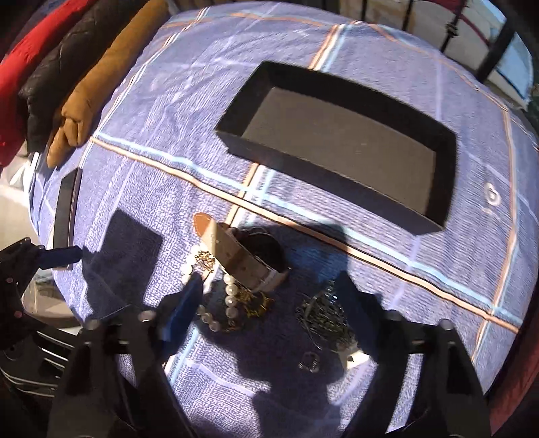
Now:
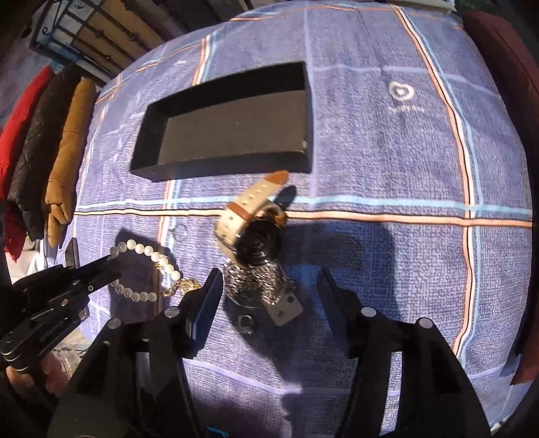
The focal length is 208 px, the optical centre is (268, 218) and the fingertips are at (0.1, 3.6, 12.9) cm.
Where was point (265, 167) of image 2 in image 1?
[382, 212]
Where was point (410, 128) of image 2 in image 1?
[487, 231]
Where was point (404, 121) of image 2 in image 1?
[485, 222]
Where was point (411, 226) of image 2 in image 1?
[460, 309]
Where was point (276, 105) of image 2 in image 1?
[403, 148]
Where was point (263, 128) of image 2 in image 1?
[390, 167]
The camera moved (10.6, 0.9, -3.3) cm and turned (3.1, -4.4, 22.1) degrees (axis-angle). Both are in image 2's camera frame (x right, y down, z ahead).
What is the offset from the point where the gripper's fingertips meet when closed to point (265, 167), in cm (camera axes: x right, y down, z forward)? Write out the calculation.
Same point in image 1: (382, 212)
Lens distortion: too large to triangulate
Estimated depth ~ 17.3 cm
Right of the camera = (x - centre x) * depth / focal length = (265 - 268) * 17.3 / 208 = -0.2 cm
Down from the camera = (y - centre y) * depth / focal length = (167 - 218) * 17.3 / 208 = -4.2 cm
From the fingertips = (right, down, depth) - fingertips = (-0.2, -4.2, 17.3) - (0.1, 3.6, 12.9) = (-0.3, -7.8, 4.4) cm
Would the fingertips close on that exact spot? no
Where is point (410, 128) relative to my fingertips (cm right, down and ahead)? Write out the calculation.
Same point in image 1: (487, 231)
Lens distortion: too large to triangulate
Estimated depth ~ 14.2 cm
Right of the camera ~ 12.9 cm
Down from the camera ~ -8.1 cm
From the fingertips = (right, down, depth) - fingertips = (12.9, -8.1, 14.2) - (0.1, 3.6, 12.9) = (12.8, -11.7, 1.3) cm
Would the fingertips close on that exact spot? no
